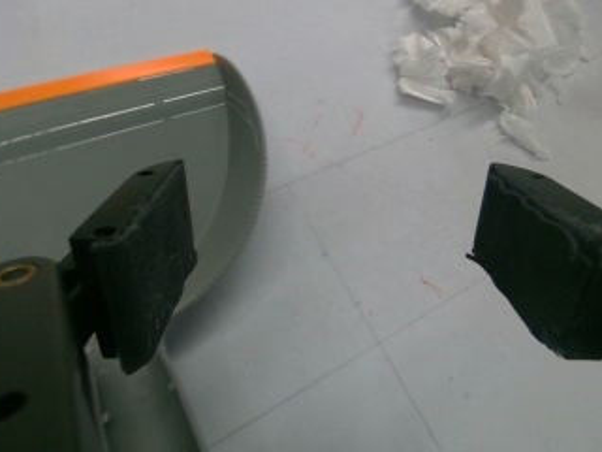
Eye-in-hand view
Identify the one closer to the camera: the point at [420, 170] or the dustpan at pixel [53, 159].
the dustpan at pixel [53, 159]
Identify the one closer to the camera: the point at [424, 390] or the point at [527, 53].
the point at [424, 390]
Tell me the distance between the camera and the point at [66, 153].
7.9 inches
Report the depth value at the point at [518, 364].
7.6 inches
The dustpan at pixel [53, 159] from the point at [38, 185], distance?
0.6 inches
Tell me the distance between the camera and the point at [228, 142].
8.6 inches
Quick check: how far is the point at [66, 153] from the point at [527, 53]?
10.0 inches
